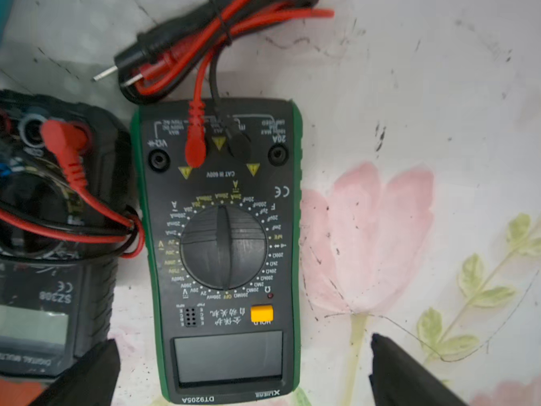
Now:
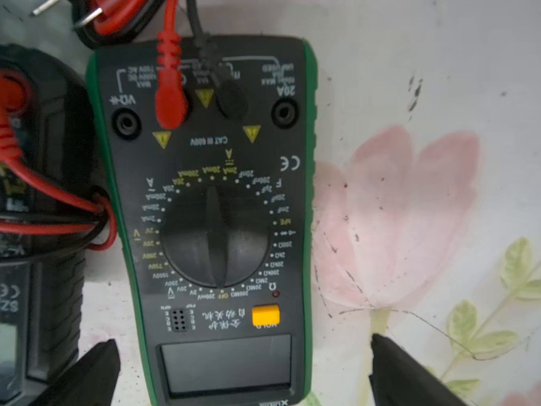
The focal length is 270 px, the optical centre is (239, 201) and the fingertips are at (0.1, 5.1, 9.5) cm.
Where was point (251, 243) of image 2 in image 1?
[251, 254]
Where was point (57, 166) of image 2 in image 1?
[107, 192]
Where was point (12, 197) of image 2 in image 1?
[72, 214]
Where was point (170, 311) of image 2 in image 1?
[184, 309]
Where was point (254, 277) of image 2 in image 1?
[253, 281]
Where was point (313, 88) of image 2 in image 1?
[299, 137]
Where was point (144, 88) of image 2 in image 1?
[174, 135]
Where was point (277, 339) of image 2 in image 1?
[270, 335]
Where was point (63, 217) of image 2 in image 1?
[108, 230]
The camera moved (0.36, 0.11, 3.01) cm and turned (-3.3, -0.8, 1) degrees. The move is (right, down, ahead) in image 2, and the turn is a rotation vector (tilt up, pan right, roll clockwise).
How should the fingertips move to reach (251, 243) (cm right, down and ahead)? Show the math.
Match in image 1: (251, 254)
Lens distortion: small
Without the rotation = (251, 254) rotated by (3.3, 0.8, -1) degrees = (255, 238)
Shift in y = 238 - 243 = -5 px, too small to triangulate
Depth ≈ 11.1 cm
Right of the camera = (x - centre x) * depth / focal length = (251 - 239) * 11.1 / 270 = 0.5 cm
Down from the camera = (y - centre y) * depth / focal length = (243 - 201) * 11.1 / 270 = 1.7 cm
Offset = (right, down, depth) - fingertips = (0.5, 1.7, 11.1) - (0.1, 5.1, 9.5) = (0.4, -3.4, 1.6) cm
Would the fingertips close on that exact spot? no
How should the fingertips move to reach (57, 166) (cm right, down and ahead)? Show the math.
Match in image 1: (107, 192)
Lens distortion: small
Without the rotation = (107, 192) rotated by (3.3, 0.8, -1) degrees = (111, 179)
Shift in x = 111 - 57 = 54 px
Pixels from centre = 111 - 239 = -128 px
Depth = (focal length * move right - pixels from centre * move ahead) / shift = (270 * 0.36 - (-128) * 3.01) / 54 = (97.2 - (-385.28)) / 54 = 482.48 / 54 = 8.9 cm
Right of the camera = (x - centre x) * depth / focal length = (57 - 239) * 8.9 / 270 = -6.0 cm
Down from the camera = (y - centre y) * depth / focal length = (166 - 201) * 8.9 / 270 = -1.2 cm
Offset = (right, down, depth) - fingertips = (-6.0, -1.2, 8.9) - (0.1, 5.1, 9.5) = (-6.1, -6.3, -0.6) cm
Would the fingertips close on that exact spot? no
